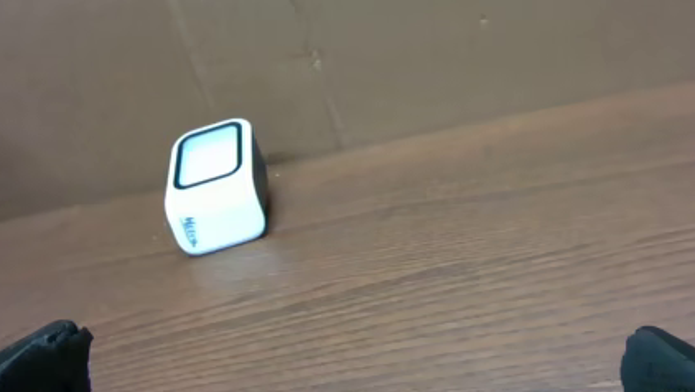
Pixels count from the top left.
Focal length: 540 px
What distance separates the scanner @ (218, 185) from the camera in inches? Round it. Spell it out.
Twenty inches

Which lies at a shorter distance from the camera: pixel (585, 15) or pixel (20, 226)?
Pixel (585, 15)

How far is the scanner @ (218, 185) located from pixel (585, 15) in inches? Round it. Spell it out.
Sixteen inches

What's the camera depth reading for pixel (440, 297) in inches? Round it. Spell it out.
Fifteen inches

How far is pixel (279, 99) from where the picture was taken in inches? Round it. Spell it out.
Twenty-five inches

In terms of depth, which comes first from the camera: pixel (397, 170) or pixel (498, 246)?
Pixel (498, 246)

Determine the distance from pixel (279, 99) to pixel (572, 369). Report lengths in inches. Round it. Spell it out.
Eighteen inches

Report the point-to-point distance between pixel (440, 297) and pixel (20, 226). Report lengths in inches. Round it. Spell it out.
Twenty-five inches

